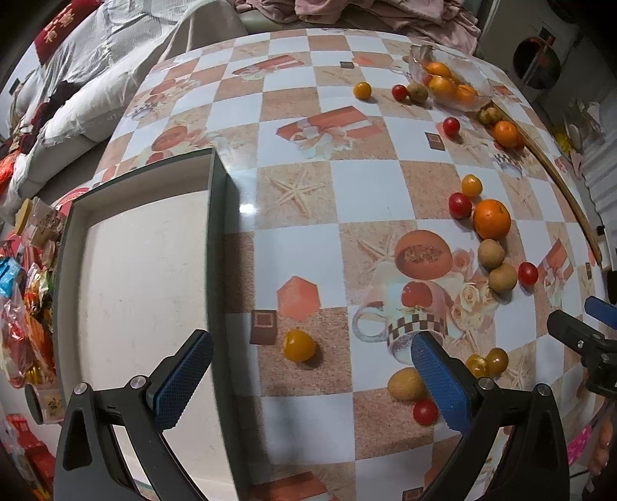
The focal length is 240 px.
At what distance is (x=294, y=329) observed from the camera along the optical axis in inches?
6.43

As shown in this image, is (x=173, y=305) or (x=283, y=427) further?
(x=173, y=305)

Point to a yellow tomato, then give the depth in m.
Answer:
(299, 345), 0.145 m

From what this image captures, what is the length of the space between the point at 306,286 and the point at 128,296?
16.2cm

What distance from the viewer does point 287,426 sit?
14.4 cm

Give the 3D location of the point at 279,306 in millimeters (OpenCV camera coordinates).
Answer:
(-22, 31, 168)

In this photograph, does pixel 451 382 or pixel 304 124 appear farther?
pixel 304 124

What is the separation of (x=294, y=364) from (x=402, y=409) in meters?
0.09

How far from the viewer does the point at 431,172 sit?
195 millimetres

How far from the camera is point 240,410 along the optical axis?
0.486 feet

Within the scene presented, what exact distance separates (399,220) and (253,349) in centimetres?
15.1

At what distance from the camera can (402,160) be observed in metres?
0.20

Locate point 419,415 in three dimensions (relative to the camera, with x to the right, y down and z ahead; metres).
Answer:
(0.077, 0.108, 0.131)

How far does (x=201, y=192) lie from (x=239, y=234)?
0.06 meters

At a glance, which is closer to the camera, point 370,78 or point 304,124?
point 304,124

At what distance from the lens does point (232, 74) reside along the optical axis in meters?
0.25

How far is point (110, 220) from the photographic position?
192 mm

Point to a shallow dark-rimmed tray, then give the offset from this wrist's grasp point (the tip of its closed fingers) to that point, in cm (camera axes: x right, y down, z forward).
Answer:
(216, 216), offset (-7.0, -7.0, 3.5)

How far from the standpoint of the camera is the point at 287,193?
192 millimetres
